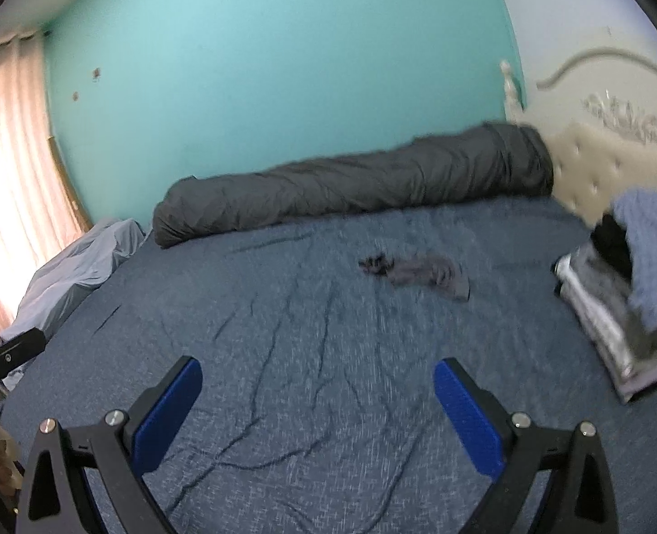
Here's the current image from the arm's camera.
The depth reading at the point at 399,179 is 956 mm.
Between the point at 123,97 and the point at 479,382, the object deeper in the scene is the point at 123,97.
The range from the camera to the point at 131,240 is 1281 mm.
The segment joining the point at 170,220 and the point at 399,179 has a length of 967 mm.
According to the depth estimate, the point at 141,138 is 1219 mm from the camera.
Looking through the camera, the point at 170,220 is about 1090 mm away.
